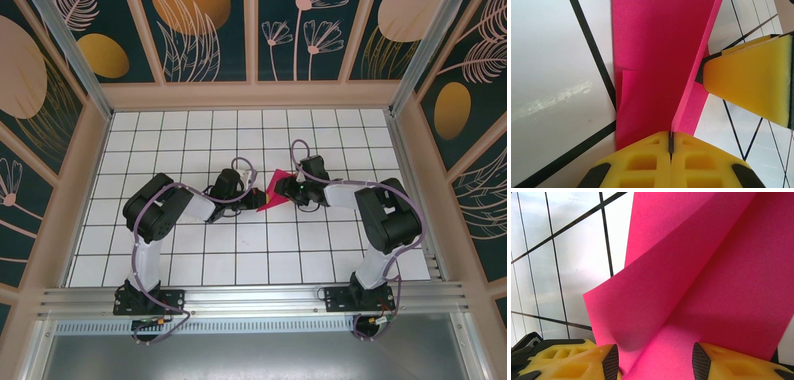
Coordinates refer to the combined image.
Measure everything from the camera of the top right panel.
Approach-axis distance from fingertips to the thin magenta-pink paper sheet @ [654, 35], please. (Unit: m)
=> Roughly 0.038m.
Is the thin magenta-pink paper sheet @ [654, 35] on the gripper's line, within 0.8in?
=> no
